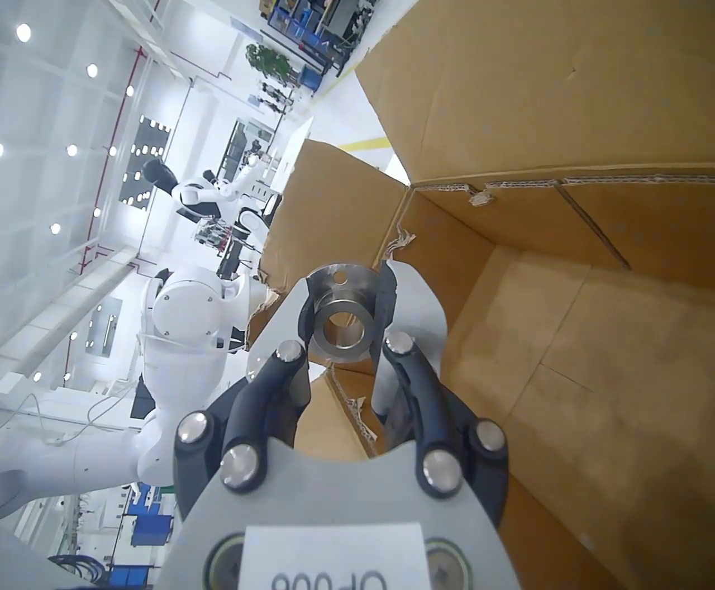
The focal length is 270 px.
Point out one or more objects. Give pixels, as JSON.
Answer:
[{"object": "metal ring", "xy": [338, 330]}]

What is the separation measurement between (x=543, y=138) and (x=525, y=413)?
24.5 centimetres

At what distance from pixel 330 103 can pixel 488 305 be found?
496.8 cm

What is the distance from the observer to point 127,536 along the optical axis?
9.691 feet

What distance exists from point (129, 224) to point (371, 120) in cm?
622.4

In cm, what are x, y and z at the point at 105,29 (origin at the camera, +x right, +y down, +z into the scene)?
(-396.8, -421.7, 386.2)

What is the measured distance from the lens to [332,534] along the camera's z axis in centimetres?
5.1

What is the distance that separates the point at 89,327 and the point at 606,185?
748.0 cm

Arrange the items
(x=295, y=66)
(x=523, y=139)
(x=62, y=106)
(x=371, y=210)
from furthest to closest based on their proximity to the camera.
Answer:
(x=295, y=66), (x=62, y=106), (x=371, y=210), (x=523, y=139)

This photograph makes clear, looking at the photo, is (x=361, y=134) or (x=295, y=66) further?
(x=295, y=66)

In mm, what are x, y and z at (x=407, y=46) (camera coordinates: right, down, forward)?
(40, -161, 171)

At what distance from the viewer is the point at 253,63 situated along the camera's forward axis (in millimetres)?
5375

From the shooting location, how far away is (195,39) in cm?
514.1

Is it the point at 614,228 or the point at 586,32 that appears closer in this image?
the point at 586,32

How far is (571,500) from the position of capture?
199 mm

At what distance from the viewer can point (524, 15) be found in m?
0.108

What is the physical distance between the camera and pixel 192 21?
194.41 inches

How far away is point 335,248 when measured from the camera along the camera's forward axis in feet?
1.003
